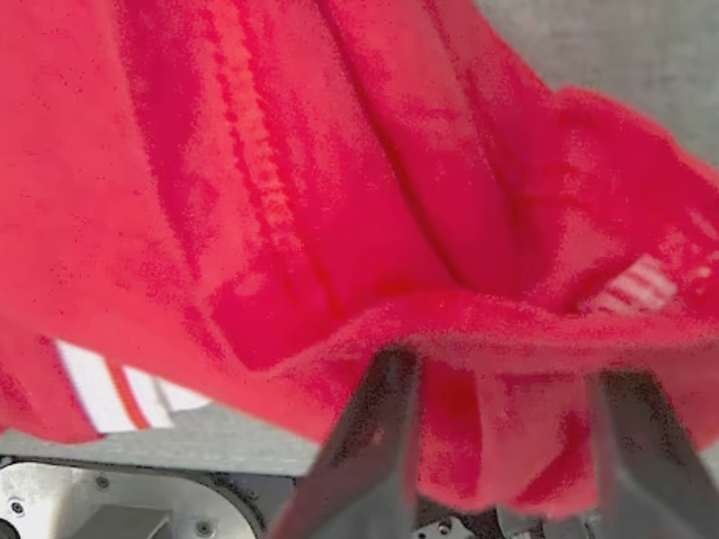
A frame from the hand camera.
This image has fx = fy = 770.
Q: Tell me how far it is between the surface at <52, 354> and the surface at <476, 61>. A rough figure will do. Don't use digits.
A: Eleven centimetres
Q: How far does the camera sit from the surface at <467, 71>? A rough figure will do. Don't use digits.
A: Twelve centimetres
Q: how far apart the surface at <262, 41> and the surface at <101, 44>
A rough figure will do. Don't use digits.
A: Three centimetres
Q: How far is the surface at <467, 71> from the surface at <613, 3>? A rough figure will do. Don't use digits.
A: Two centimetres
